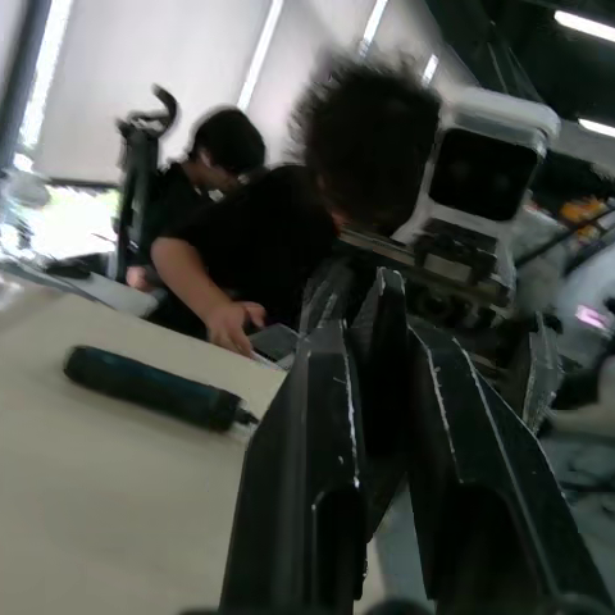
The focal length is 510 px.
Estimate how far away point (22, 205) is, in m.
1.079
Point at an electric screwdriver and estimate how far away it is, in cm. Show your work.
Location: (124, 378)
Edges: (155, 411), (168, 373)
Span in the image = √((168 − 155)² + (411 − 373)²) = 40 px
Real span ≈ 3.8 cm
Depth = focal length × real span ÷ span in the image = 510 × 3.8 ÷ 40 = 48.5 cm
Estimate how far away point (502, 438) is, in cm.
6.5
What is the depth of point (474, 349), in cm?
21.0
